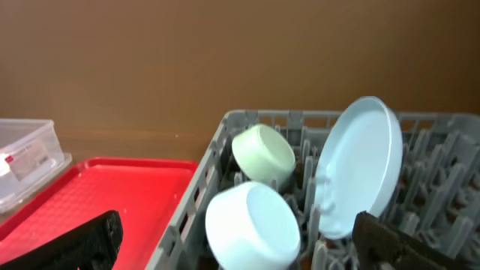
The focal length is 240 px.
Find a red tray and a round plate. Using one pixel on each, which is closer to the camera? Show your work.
Red tray: at (136, 187), depth ≈ 48.0 cm
Round plate: at (358, 166), depth ≈ 33.7 cm
Compare the depths: 33.7 < 48.0
Closer to the camera: round plate
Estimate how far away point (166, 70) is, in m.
0.602
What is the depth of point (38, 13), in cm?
58.1
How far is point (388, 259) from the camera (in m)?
0.075
